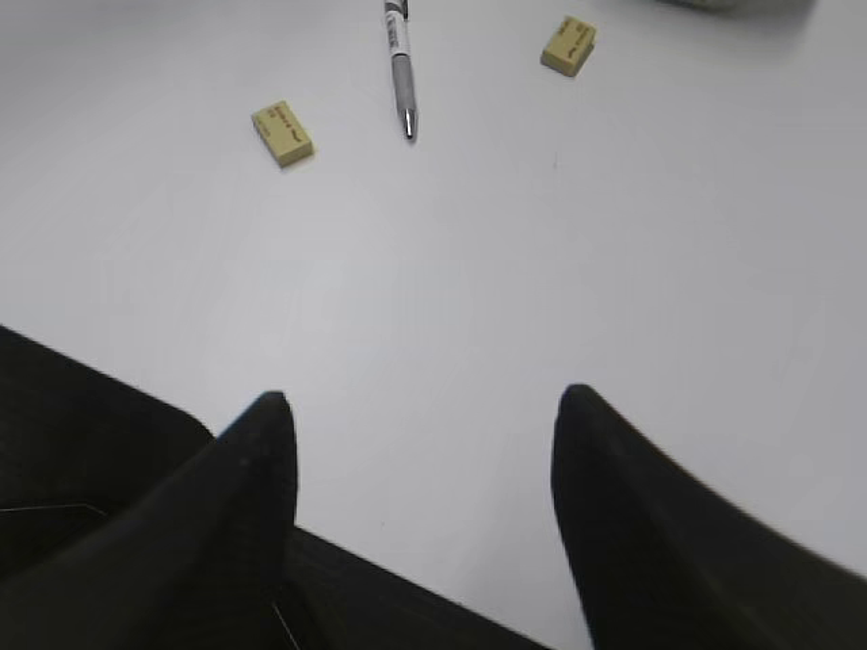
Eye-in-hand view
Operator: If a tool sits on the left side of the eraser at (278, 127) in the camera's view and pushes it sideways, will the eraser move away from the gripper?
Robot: no
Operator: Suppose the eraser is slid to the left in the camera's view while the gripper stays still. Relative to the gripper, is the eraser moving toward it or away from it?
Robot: away from it
